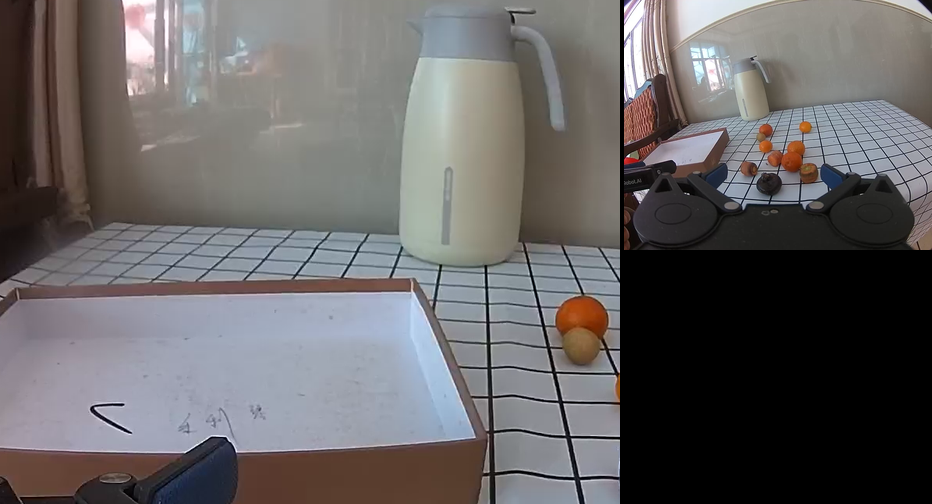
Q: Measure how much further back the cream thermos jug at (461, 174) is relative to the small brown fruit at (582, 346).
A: approx. 7.3 inches
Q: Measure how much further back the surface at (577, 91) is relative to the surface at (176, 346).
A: approx. 7.6 inches
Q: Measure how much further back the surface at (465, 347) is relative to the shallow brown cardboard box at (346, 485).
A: approx. 7.1 inches
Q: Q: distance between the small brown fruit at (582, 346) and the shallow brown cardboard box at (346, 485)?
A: approx. 8.8 inches
